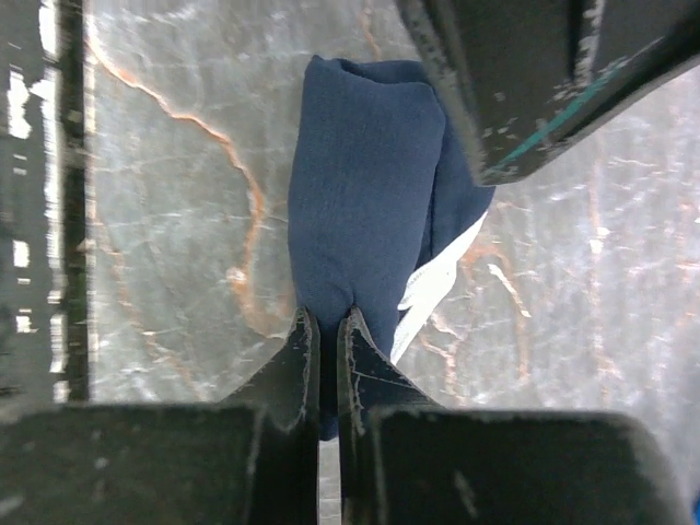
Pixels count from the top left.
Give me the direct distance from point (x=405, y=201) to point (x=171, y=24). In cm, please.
8.3
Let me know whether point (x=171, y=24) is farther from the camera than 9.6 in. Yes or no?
no
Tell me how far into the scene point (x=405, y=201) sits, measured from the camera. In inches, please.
5.3
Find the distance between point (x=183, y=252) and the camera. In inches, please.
5.6
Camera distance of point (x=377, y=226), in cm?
13.4
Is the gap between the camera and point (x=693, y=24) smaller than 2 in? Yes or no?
no
